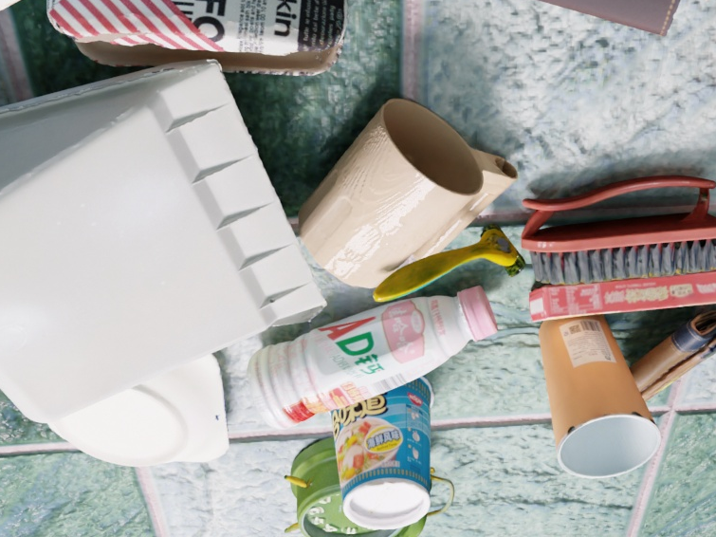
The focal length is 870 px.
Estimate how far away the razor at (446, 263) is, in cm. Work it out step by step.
Opposite edges: (372, 294), (525, 261)
Physical size parallel to the image plane ≈ 10.9 cm
Size in the image = sqrt((525 - 372)^2 + (294 - 261)^2) = 157 px
Depth = focal length * physical size / size in the image = 870 * 10.9 / 157 = 60.4 cm
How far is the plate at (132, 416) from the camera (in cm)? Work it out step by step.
Opposite edges: (53, 430), (218, 364)
Physical size parallel to the image plane ≈ 14.7 cm
Size in the image = sqrt((218 - 53)^2 + (430 - 364)^2) = 178 px
Depth = focal length * physical size / size in the image = 870 * 14.7 / 178 = 71.8 cm
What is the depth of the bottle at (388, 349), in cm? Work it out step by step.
Opposite edges: (258, 393), (492, 309)
Physical size parallel to the image plane ≈ 19.8 cm
Size in the image = sqrt((492 - 258)^2 + (393 - 309)^2) = 249 px
Depth = focal length * physical size / size in the image = 870 * 19.8 / 249 = 69.2 cm
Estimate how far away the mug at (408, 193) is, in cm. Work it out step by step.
Opposite edges: (456, 130), (337, 280)
Physical size parallel to the image plane ≈ 13.1 cm
Size in the image = sqrt((456 - 337)^2 + (280 - 130)^2) = 191 px
Depth = focal length * physical size / size in the image = 870 * 13.1 / 191 = 59.7 cm
